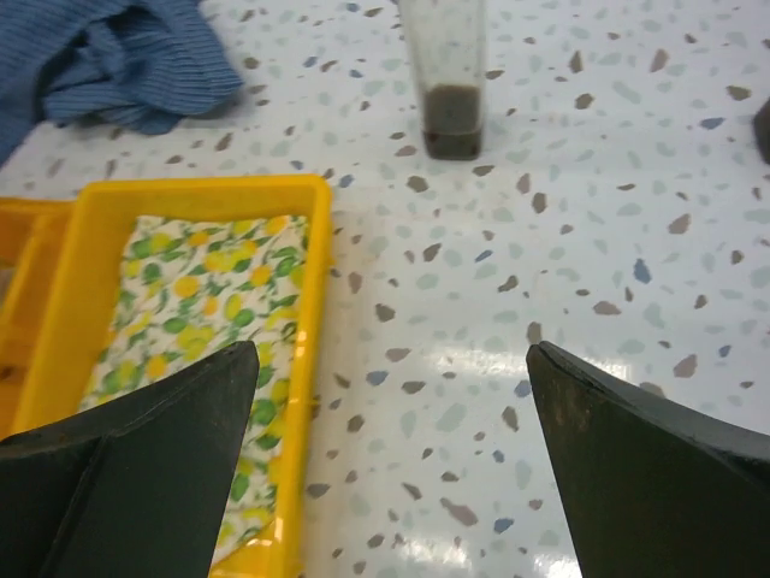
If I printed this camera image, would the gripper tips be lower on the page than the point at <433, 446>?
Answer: no
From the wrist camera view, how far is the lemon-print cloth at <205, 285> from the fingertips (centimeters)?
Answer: 33.1 cm
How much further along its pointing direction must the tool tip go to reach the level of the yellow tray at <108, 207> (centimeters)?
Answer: 27.3 cm
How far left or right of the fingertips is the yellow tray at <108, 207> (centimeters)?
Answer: 27.5 cm to the left
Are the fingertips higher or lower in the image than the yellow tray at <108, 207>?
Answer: lower
